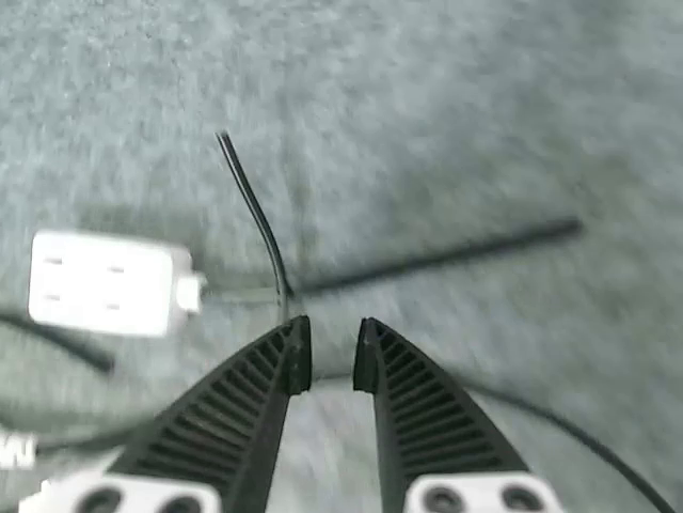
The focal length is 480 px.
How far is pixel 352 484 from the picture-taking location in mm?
177

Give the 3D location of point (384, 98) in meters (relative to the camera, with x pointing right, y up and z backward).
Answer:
(0.018, 0.057, -0.181)

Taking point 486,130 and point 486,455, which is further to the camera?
point 486,130

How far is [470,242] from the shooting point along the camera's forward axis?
174 millimetres

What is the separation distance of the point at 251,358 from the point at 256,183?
0.095 meters

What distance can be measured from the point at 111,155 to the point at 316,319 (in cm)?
10.9

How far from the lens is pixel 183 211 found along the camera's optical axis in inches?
7.59

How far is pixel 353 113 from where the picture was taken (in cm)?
18.3

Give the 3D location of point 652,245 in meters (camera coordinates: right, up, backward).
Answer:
(0.108, 0.002, -0.166)

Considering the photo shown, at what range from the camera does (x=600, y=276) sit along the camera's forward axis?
0.168 metres

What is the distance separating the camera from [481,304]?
0.173 meters

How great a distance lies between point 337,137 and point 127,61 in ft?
0.321

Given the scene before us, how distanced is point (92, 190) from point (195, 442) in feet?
0.496

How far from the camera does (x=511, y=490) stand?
0.246 feet

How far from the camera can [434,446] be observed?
86 mm

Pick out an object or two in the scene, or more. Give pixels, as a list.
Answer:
- crossed cables (256,219)

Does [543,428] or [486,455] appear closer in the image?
[486,455]

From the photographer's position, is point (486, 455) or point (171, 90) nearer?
point (486, 455)
